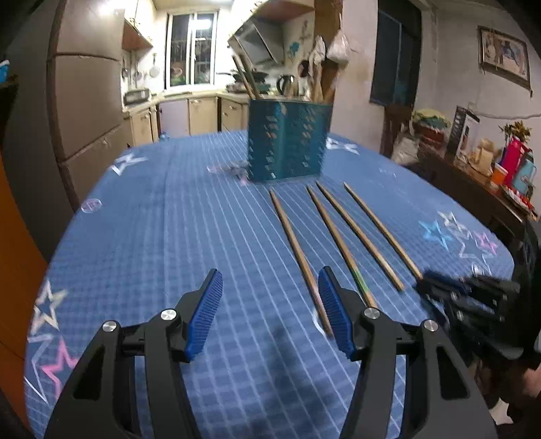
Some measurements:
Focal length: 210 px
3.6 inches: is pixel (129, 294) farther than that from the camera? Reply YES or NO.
YES
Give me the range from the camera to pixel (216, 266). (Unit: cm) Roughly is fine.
Estimated at 20 centimeters.
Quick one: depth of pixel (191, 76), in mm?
2574 millimeters.
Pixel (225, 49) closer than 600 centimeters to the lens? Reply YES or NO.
YES
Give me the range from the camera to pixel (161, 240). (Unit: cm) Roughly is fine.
Approximately 22 centimeters.
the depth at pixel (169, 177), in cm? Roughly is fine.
36 centimeters from the camera.
